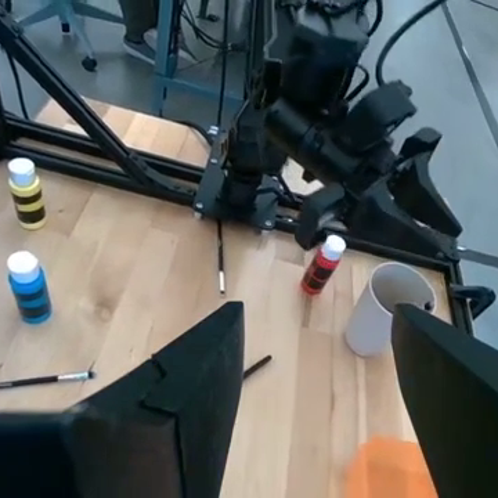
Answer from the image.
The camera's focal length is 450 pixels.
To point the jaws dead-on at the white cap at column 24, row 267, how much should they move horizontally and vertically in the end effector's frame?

Aligning the claw with the white cap at column 24, row 267 in the tool frame takes 27.1 cm to the left and 12.3 cm down.

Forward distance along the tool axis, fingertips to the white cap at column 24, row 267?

31.9 cm or so.

